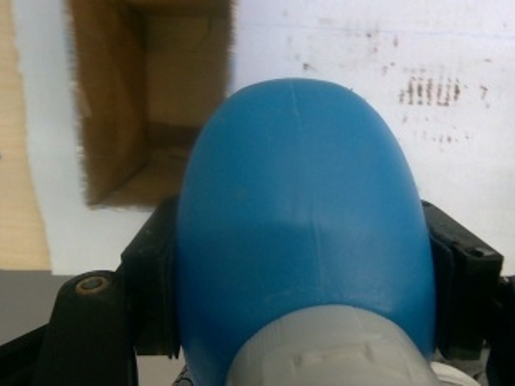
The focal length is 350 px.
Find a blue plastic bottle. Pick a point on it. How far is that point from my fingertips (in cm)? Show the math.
Where the fingertips would meet: at (287, 216), depth ~ 11.4 cm
Blue plastic bottle: at (303, 234), depth ~ 6.8 cm
Forward = object depth - fingertip depth = 6.8 - 11.4 = -4.6 cm
Right of the fingertips ~ -0.1 cm
Down from the fingertips ~ 0.0 cm
Distance = sqrt(forward**2 + right**2 + down**2) = sqrt((-4.6)**2 + (-0.1)**2 + 0.0**2) = 4.6 cm
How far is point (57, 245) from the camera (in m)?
0.422
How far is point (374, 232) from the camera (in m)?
0.071
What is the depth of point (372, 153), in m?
0.079
